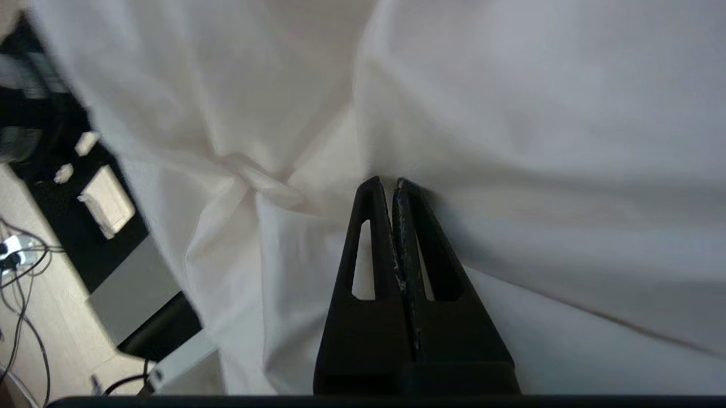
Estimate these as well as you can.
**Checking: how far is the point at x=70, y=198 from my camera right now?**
Depth: 38 cm.

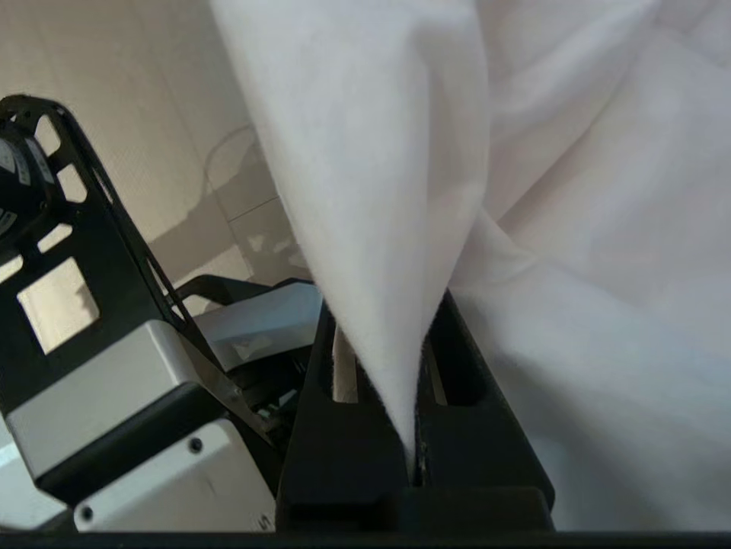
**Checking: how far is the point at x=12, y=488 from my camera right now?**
Depth: 40 cm.

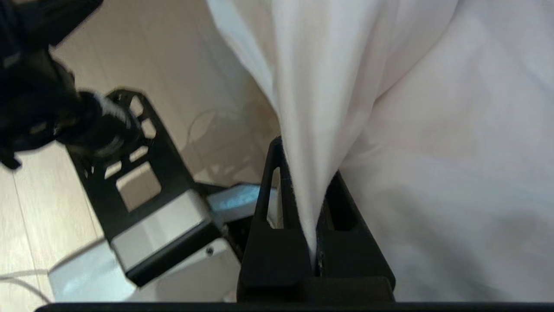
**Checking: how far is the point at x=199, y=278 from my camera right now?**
Depth: 42 cm.

